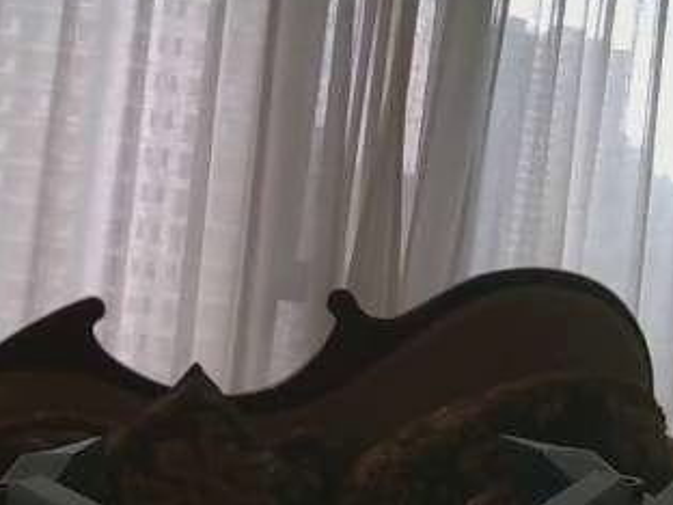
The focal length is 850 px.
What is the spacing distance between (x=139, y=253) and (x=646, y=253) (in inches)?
62.90

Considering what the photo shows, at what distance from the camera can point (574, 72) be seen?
2.723 m

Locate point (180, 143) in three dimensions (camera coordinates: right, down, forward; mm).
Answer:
(-445, -311, 2374)

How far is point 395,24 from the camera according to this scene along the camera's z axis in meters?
2.536

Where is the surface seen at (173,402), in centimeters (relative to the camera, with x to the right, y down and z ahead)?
(-30.2, 27.5, 154.6)

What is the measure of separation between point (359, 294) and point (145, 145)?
29.56 inches

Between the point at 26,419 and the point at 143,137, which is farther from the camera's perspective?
the point at 143,137

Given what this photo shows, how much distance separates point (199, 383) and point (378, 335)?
501 mm

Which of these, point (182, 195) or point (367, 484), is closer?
point (367, 484)

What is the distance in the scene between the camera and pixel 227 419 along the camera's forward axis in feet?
5.072

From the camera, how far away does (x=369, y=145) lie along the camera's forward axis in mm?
2526

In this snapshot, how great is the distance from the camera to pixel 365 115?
8.267ft

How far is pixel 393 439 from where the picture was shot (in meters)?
1.734

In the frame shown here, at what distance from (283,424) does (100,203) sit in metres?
0.916

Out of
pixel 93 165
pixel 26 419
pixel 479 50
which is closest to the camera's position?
pixel 26 419

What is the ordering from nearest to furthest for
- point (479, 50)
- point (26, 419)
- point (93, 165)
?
point (26, 419) < point (93, 165) < point (479, 50)

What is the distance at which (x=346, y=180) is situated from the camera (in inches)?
98.94

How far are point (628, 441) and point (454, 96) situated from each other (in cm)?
123.6

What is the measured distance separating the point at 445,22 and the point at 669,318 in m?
1.183

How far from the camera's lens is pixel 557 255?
2.689m

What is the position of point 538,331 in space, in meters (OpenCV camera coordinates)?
(0.445, 0.174, 1.936)

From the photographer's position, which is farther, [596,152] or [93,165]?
[596,152]

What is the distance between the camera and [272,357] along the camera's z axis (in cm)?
246.7
